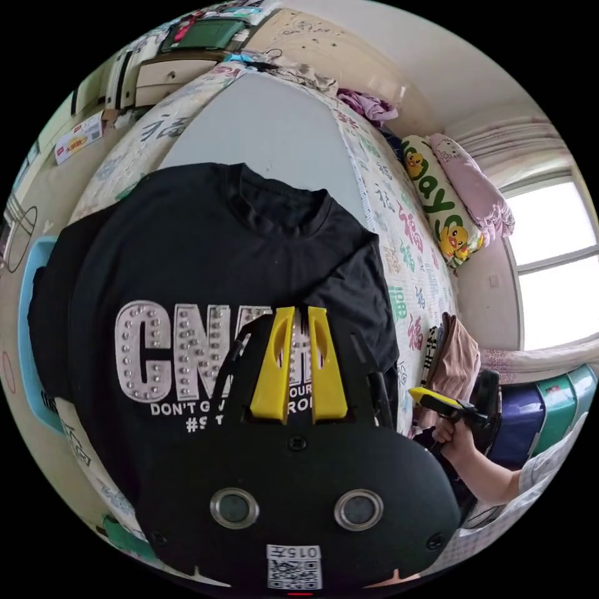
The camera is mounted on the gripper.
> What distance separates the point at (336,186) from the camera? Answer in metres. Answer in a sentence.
The camera is 0.378 m from the point at (336,186).
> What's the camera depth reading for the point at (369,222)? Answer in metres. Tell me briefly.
Approximately 0.429 m.
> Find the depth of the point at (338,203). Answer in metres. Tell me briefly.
Looks like 0.366 m.
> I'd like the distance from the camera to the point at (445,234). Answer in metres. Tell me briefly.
Roughly 0.823 m from the viewpoint.
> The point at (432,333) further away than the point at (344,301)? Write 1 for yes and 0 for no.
1
